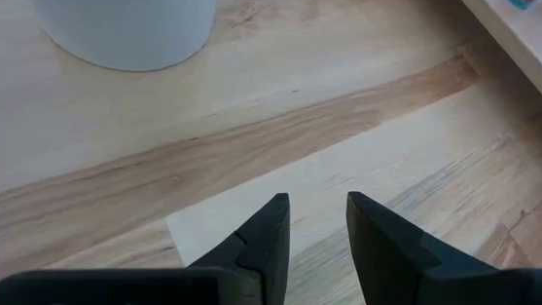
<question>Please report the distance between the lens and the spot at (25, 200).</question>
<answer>13 cm</answer>
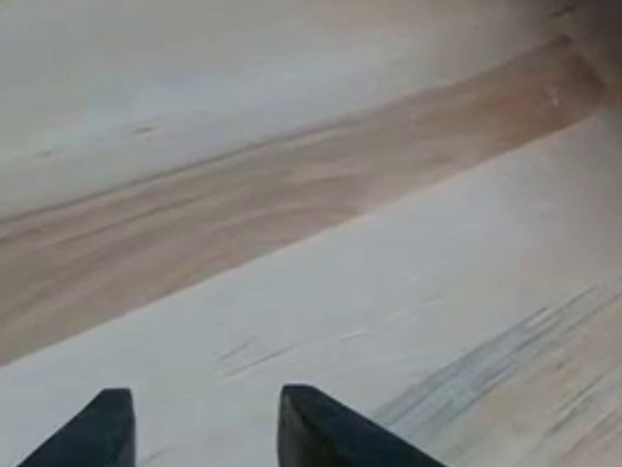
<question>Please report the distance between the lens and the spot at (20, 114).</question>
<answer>17 cm</answer>
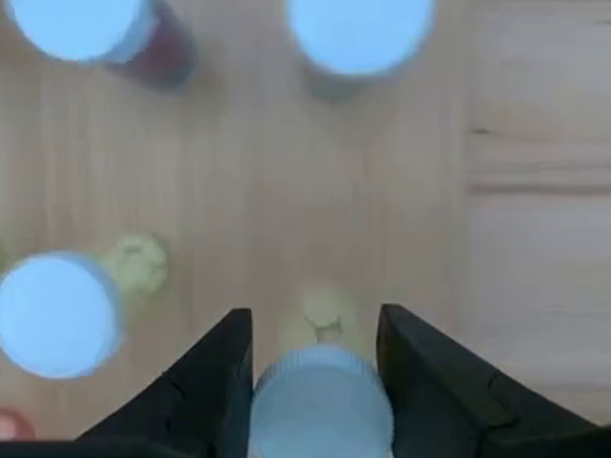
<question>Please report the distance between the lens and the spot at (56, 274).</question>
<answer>10 cm</answer>
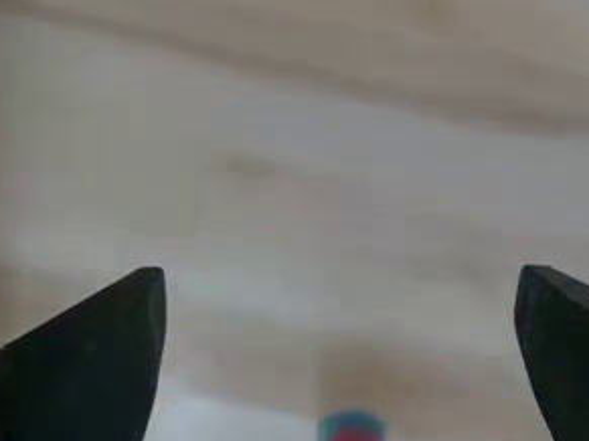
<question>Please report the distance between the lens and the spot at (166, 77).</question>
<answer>16 cm</answer>
